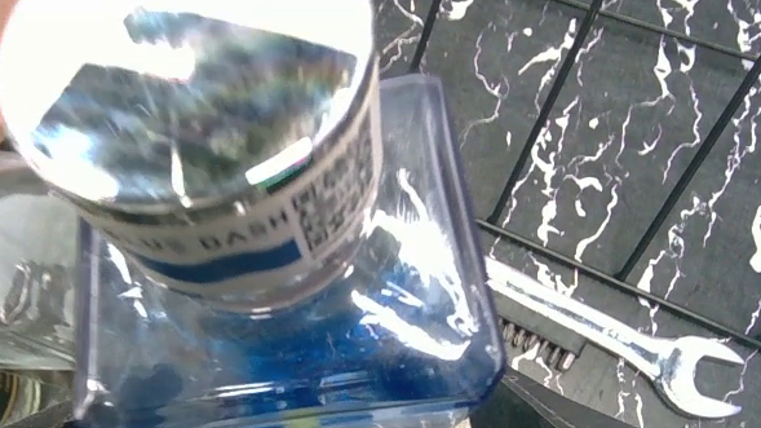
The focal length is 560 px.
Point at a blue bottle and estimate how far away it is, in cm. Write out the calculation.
Position in the image: (290, 343)
Edge pixels: (82, 256), (459, 166)
Size in the image = sqrt((459 - 82)^2 + (256 - 166)^2) = 388 px
True size: about 5.8 cm
Distance from the camera = focal length * true size / size in the image = 560 * 5.8 / 388 = 8.4 cm
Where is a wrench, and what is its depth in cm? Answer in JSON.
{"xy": [667, 358], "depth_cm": 32.4}
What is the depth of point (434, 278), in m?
0.079
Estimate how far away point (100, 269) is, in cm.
8.2
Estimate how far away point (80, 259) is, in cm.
8.4
